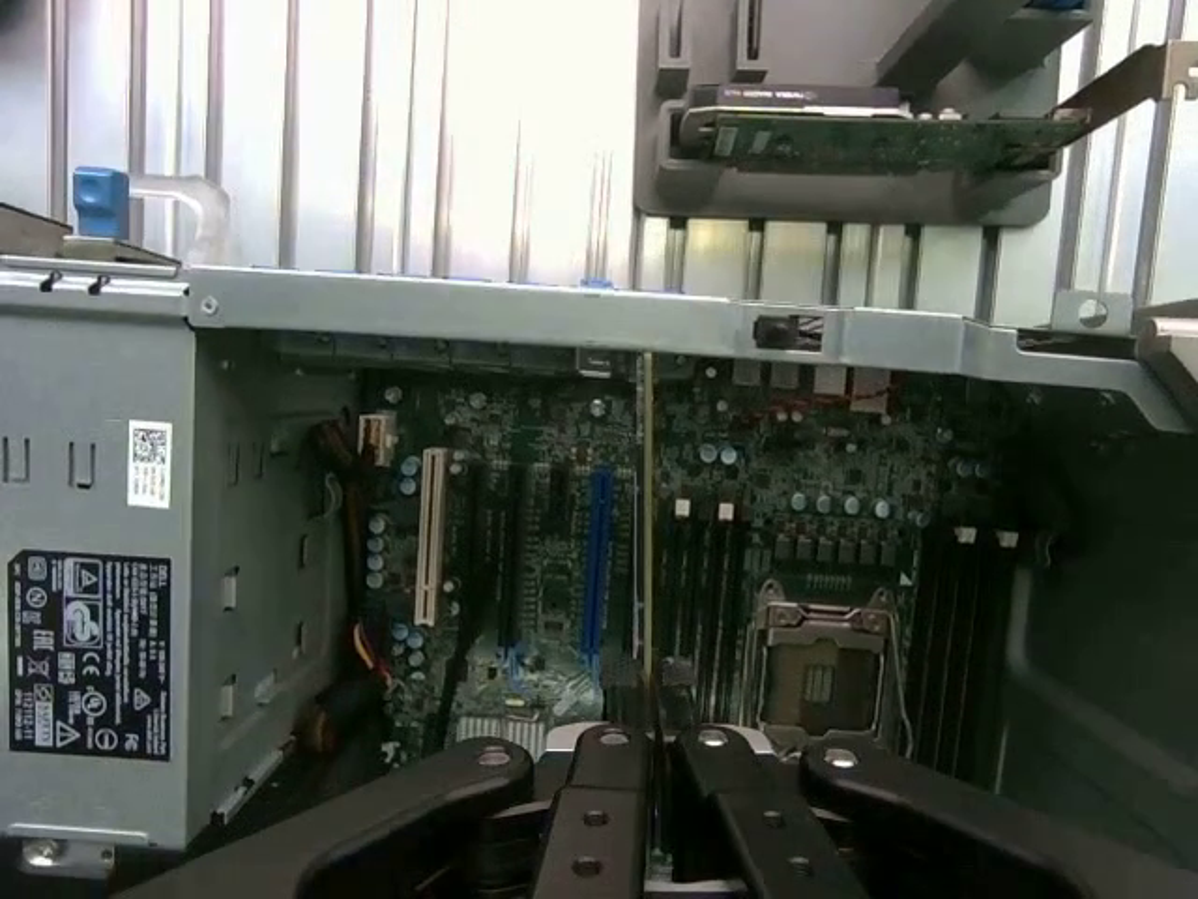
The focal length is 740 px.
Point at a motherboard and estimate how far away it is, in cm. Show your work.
Pixel: (526, 575)
Edge pixels: (365, 568), (920, 543)
Size in pixels = sqrt((920 - 365)^2 + (568 - 543)^2) = 556 px
Physical size: about 27.5 cm
Distance = focal length * physical size / size in pixels = 740 * 27.5 / 556 = 36.6 cm
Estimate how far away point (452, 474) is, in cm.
36.2
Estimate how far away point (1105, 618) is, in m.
0.305
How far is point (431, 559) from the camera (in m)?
0.357
